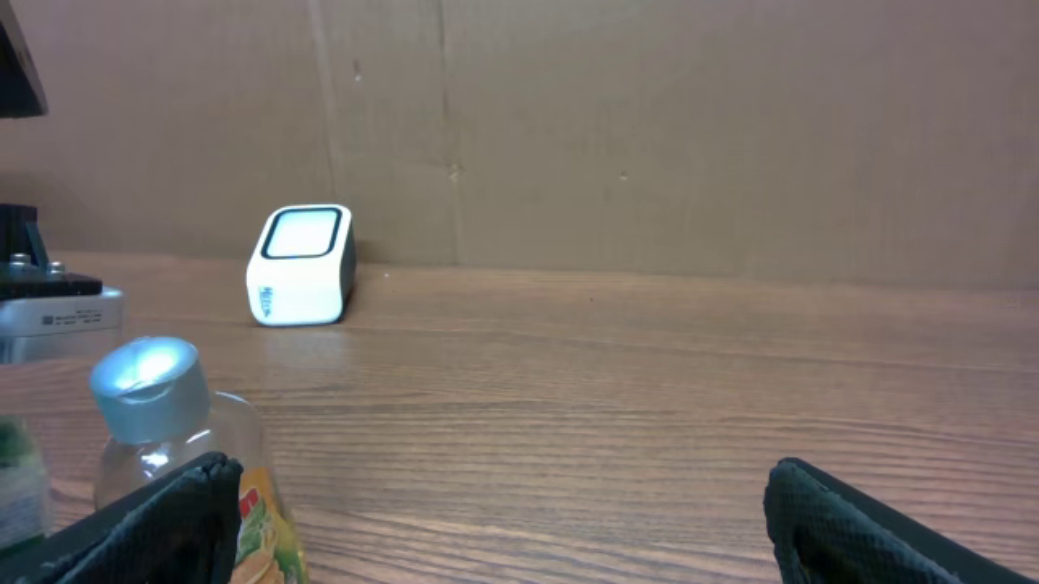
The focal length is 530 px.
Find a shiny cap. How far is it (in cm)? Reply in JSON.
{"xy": [150, 388], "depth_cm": 17.3}
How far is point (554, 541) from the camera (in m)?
0.30
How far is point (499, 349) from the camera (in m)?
0.48
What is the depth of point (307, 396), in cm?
42.1
